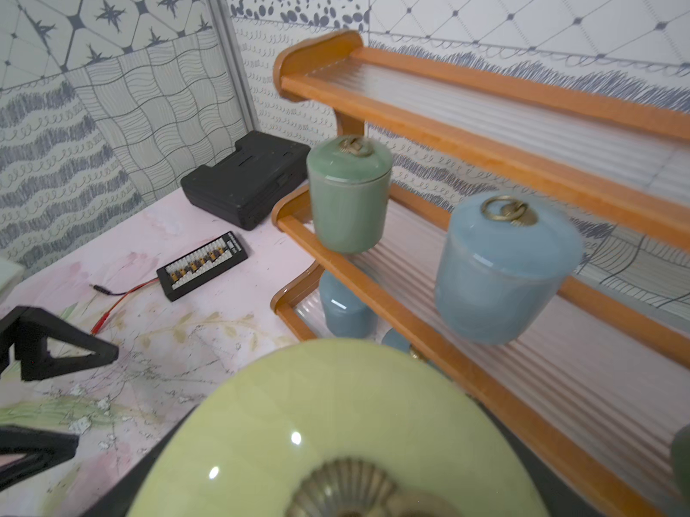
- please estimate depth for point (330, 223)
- about 27.8 cm
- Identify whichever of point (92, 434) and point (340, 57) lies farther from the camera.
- point (92, 434)
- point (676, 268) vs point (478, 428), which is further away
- point (676, 268)
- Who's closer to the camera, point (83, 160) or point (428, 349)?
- point (428, 349)
